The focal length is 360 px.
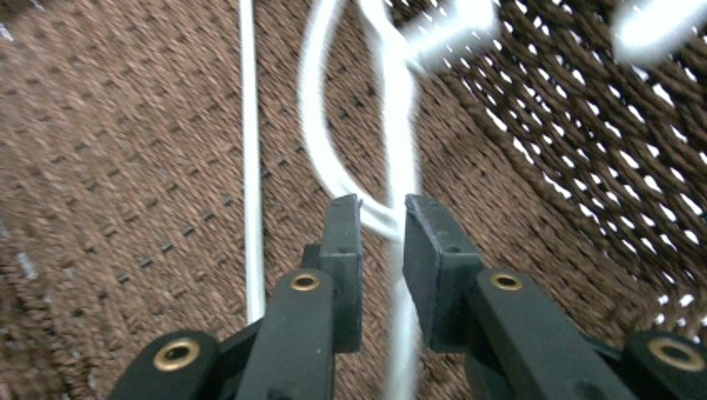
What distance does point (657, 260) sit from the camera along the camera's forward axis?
0.183 metres

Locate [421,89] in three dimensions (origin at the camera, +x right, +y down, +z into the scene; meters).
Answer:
(0.041, -0.068, 0.220)

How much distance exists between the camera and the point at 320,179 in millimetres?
196

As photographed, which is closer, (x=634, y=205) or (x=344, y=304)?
(x=344, y=304)

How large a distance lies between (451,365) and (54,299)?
0.190 metres

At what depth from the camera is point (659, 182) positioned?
0.156m

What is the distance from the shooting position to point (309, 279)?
7.0cm

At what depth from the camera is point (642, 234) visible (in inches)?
7.06

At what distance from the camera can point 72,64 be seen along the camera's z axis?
0.201 metres

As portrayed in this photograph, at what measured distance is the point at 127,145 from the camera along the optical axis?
19.0 cm

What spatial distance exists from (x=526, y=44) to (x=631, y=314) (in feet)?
0.495

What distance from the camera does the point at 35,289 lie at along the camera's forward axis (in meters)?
0.166

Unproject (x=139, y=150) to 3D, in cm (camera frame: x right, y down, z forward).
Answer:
(-11.3, -2.6, 19.0)

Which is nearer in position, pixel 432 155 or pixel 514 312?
pixel 514 312

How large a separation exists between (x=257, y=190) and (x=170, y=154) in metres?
0.050

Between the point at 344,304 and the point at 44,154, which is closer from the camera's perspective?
the point at 344,304

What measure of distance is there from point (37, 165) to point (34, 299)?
0.067 m
